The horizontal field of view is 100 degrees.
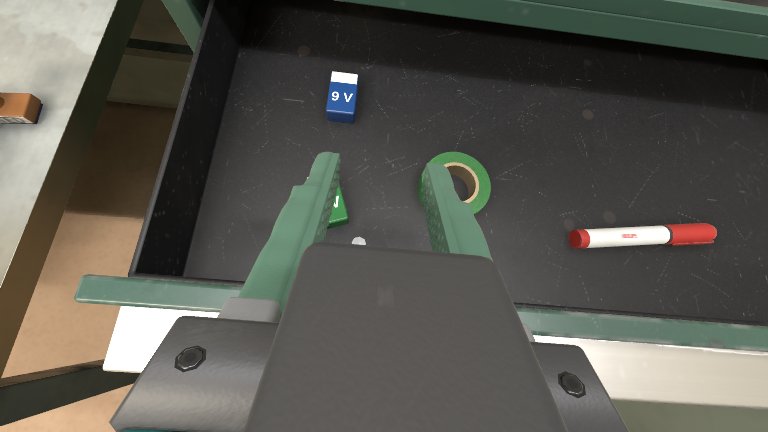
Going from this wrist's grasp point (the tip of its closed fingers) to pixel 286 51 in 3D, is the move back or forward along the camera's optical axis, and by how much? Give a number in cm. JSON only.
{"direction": "forward", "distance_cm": 16.5}

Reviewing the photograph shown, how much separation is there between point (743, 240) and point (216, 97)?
0.520 meters

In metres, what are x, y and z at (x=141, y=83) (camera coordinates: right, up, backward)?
(-0.826, 0.451, -1.102)

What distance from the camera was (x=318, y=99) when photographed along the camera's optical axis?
31.9 cm

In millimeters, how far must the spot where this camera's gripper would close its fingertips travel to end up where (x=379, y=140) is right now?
154

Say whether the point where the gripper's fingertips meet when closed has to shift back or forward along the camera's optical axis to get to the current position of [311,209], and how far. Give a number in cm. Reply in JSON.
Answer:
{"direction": "back", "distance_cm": 5.3}

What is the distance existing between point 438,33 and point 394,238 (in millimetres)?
238

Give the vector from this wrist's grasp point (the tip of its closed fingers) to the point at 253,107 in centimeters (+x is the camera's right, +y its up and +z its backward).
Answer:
(-12.4, 8.2, -14.3)

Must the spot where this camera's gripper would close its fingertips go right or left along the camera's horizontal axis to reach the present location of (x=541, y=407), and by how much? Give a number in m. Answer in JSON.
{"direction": "right", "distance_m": 0.017}

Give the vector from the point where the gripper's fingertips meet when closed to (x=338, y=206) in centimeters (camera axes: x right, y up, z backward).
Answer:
(-3.7, -1.4, -10.4)

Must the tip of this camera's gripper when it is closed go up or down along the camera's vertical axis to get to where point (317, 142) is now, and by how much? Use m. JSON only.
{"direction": "up", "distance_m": 0.047}

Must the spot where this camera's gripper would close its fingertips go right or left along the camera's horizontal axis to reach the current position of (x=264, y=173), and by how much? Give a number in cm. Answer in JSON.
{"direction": "left", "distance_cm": 10.7}

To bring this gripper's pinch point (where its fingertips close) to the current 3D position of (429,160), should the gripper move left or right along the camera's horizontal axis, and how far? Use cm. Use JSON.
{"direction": "right", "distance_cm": 4.5}

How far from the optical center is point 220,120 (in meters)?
0.302

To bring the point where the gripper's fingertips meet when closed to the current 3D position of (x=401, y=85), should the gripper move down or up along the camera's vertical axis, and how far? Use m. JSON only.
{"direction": "up", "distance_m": 0.112}

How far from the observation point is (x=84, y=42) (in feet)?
1.297

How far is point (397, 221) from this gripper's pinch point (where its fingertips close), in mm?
127

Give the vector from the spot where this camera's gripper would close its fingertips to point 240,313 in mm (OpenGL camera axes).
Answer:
(-31, -44, 95)

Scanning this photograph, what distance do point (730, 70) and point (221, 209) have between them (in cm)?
58.2

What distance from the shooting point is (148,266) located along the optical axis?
218mm
